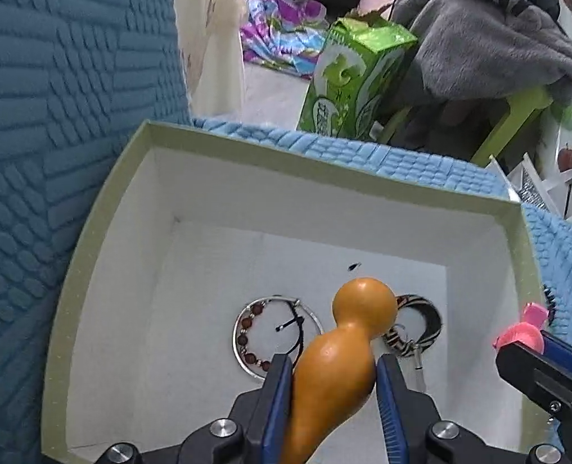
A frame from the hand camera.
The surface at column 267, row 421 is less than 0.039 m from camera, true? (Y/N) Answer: N
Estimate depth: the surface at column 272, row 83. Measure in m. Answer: Its depth is about 0.976 m.
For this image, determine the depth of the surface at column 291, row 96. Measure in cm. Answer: That's 95.7 cm.
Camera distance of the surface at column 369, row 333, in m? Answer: Approximately 0.126 m.
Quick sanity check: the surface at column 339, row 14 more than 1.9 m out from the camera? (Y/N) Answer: N
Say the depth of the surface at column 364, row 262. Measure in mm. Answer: Its depth is about 267 mm.
